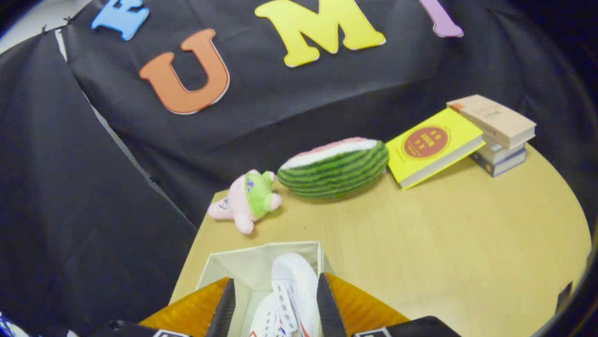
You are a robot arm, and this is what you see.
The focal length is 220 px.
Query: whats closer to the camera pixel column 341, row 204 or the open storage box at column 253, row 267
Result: the open storage box at column 253, row 267
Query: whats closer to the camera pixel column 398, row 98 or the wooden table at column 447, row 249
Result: the wooden table at column 447, row 249
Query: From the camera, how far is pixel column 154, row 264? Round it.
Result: roughly 71 centimeters
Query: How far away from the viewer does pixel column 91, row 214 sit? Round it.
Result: roughly 51 centimeters
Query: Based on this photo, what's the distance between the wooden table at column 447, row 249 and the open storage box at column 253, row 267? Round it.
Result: roughly 37 centimeters
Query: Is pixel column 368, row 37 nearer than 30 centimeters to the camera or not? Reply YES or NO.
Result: NO
